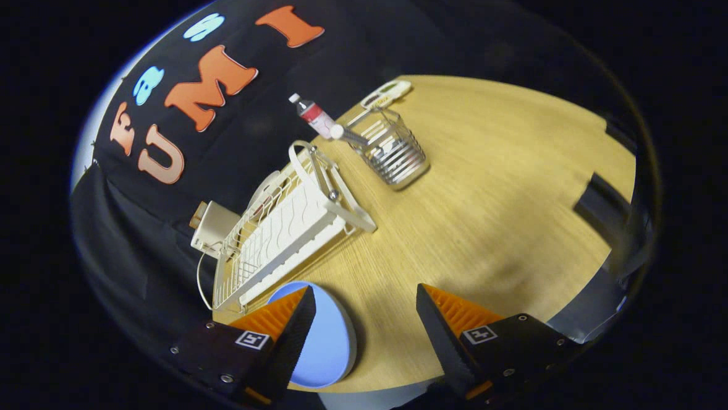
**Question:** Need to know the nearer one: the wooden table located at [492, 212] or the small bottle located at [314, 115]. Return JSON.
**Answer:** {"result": "wooden table"}

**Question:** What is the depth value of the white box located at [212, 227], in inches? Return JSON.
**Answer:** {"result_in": 20.4}

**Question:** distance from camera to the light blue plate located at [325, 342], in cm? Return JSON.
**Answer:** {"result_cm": 19.0}

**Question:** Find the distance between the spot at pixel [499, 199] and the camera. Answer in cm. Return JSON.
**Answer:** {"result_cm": 18.8}

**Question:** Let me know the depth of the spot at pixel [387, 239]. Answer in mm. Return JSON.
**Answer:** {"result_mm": 249}

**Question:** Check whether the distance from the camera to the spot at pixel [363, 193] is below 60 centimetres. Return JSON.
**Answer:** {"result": true}

